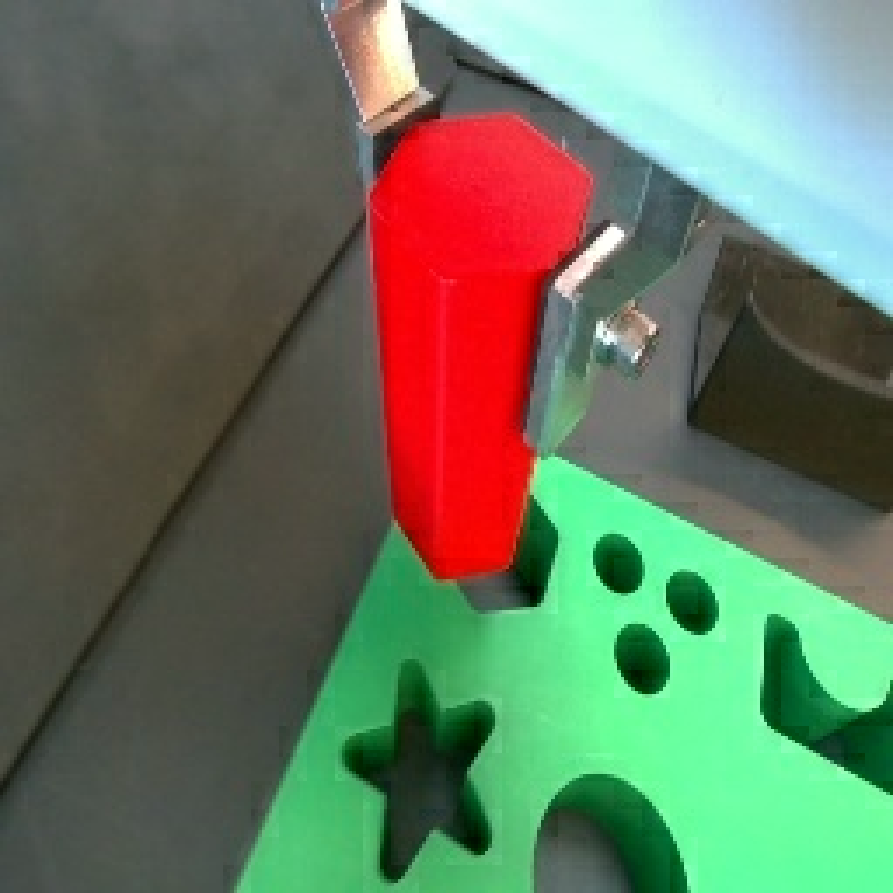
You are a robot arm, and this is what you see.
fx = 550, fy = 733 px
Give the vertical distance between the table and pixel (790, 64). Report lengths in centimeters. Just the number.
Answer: 22.9
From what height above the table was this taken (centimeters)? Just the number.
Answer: 25.5
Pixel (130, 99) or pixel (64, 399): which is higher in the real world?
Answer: pixel (130, 99)
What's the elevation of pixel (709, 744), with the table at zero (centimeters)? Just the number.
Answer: 5.0
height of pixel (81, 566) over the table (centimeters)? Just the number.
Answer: 2.1
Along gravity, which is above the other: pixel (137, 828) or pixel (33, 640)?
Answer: pixel (33, 640)
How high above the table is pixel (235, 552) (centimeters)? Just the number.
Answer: 0.0
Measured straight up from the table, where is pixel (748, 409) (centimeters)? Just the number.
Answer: 2.3
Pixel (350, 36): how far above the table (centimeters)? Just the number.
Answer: 19.9
